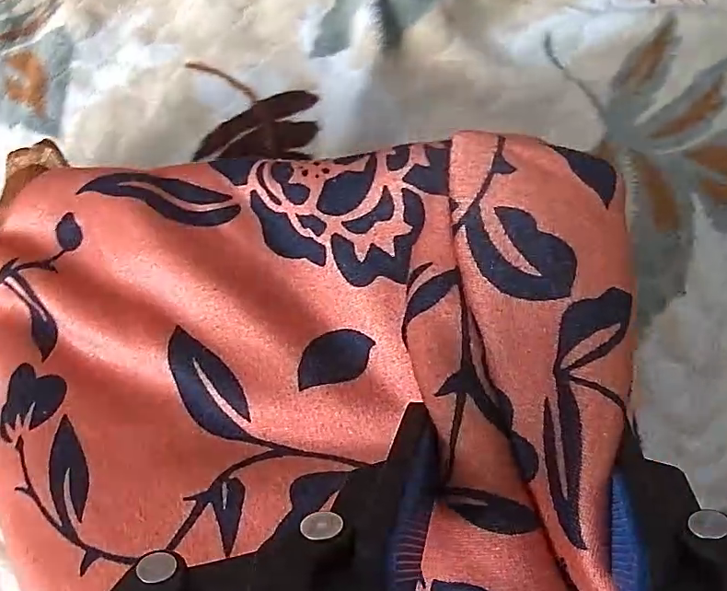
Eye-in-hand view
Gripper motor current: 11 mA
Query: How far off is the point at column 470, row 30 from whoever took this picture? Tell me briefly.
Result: Its depth is about 8.4 inches.
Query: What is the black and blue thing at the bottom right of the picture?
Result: The gripper's jaws
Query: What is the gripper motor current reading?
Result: 11 mA
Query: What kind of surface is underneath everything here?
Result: Pale fabric with a leaf pattern
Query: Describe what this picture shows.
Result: A gripper with black and blue jaws is at a folded coral-pink cloth with a navy floral print, which lies on a pale fabric patterned with leaves.
